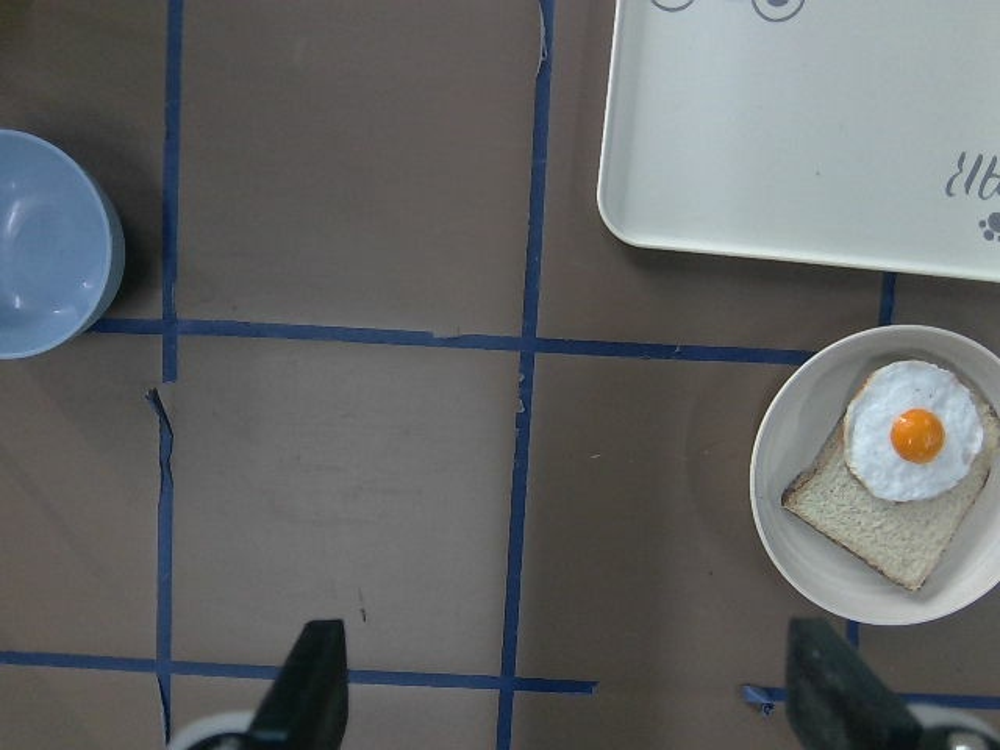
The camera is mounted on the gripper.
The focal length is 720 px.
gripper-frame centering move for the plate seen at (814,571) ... right by 19.4 centimeters, down by 11.0 centimeters
